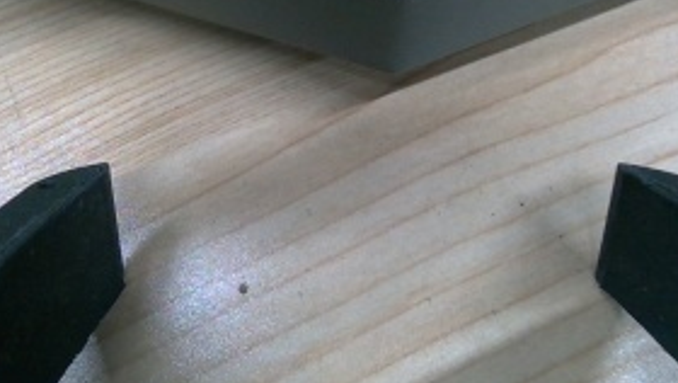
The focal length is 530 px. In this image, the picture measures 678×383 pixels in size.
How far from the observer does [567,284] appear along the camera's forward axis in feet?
0.450

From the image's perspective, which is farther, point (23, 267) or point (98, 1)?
point (98, 1)

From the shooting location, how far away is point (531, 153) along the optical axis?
0.149m

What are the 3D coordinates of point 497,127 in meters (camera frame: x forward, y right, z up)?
(0.151, 0.045, 0.018)

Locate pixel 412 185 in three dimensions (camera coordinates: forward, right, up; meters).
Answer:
(0.142, 0.019, 0.002)

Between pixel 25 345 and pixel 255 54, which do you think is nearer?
pixel 25 345

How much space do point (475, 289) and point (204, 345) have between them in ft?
0.212

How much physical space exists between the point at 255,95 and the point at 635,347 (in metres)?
0.115

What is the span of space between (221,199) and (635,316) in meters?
0.092

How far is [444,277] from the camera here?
13.0 centimetres

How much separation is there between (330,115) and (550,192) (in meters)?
0.064

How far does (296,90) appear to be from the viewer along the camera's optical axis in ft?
0.493

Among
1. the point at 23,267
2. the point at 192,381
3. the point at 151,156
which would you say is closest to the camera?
the point at 23,267

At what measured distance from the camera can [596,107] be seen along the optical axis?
155 mm

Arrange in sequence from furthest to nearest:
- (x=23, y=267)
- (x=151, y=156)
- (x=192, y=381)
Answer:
(x=151, y=156)
(x=192, y=381)
(x=23, y=267)

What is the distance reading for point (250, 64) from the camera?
152mm

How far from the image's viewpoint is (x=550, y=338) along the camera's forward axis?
0.129 metres

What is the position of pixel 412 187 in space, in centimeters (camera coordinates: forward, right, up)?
(14.1, 1.9, 0.1)

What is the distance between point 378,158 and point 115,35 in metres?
0.089

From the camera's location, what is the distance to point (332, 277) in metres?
0.127

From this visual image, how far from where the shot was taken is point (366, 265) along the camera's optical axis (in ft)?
0.424

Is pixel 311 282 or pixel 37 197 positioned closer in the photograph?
pixel 37 197

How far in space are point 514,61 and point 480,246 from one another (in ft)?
0.195
